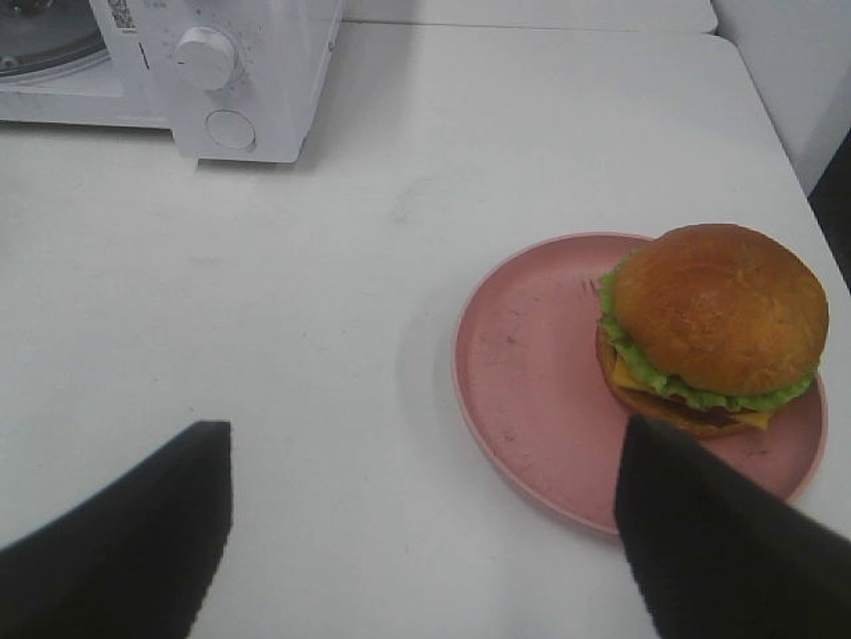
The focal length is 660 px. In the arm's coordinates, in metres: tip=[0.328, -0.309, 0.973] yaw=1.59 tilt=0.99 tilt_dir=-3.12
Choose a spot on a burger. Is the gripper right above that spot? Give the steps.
Burger: at (714, 328)
Where the gripper would land: below the image
Error right in the image: about 0.147 m
Error up in the image: about 0.133 m
Image right, in the arm's axes = (cos(yaw), sin(yaw)) = (cos(1.59), sin(1.59)) = (-0.019, 1.000)
Image up, in the arm's axes = (-sin(yaw), cos(yaw)) = (-1.000, -0.019)
Move = error right * image right + error up * image up = 0.147 * (-0.019, 1.000) + 0.133 * (-1.000, -0.019) = (-0.136, 0.144) m
New position = tip + move = (0.328, -0.309) + (-0.136, 0.144) = (0.192, -0.165) m
Length of the move = sqrt((-0.136)^2 + 0.144^2) = 0.198 m
Lined up (within 0.02 m)? 0.198 >= 0.02, so no
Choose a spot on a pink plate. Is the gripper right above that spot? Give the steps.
Pink plate: at (532, 386)
Where the gripper would land: below the image
Error right in the image: about 0.071 m
Error up in the image: about 0.144 m
Image right, in the arm's axes = (cos(yaw), sin(yaw)) = (cos(1.59), sin(1.59)) = (-0.019, 1.000)
Image up, in the arm's axes = (-sin(yaw), cos(yaw)) = (-1.000, -0.019)
Move = error right * image right + error up * image up = 0.071 * (-0.019, 1.000) + 0.144 * (-1.000, -0.019) = (-0.145, 0.068) m
New position = tip + move = (0.328, -0.309) + (-0.145, 0.068) = (0.183, -0.241) m
Length of the move = sqrt((-0.145)^2 + 0.068^2) = 0.160 m
Lined up (within 0.02 m)? 0.160 >= 0.02, so no
